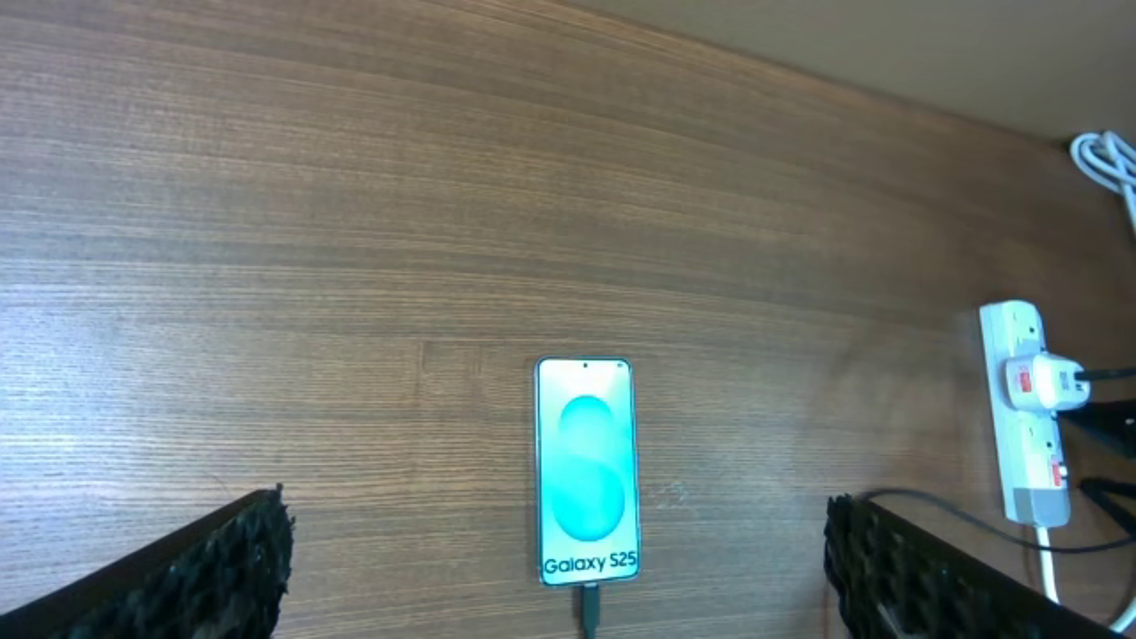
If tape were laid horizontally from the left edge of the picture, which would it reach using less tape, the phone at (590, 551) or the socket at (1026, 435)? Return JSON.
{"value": "the phone"}
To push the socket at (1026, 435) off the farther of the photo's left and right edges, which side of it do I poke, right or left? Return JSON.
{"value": "right"}
